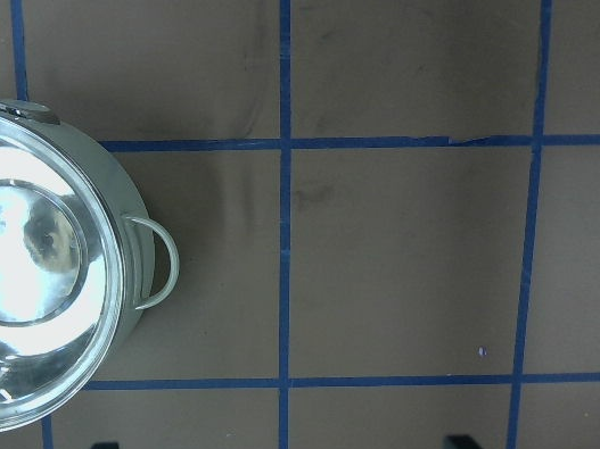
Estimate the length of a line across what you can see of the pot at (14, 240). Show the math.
Physical span ≈ 24.4 cm
Edges: (25, 101), (25, 424)
Span in the image = 424 - 101 = 323 px
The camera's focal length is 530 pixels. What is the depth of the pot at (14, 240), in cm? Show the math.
Depth = focal length · physical span / span in the image = 530 · 24.4 / 323 = 40.0 cm
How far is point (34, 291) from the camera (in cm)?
43.4
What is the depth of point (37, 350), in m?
0.434
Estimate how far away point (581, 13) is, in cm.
47.0
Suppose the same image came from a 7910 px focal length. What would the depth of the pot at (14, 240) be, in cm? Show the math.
Depth = focal length · physical span / span in the image = 7910 · 24.4 / 323 = 597.5 cm
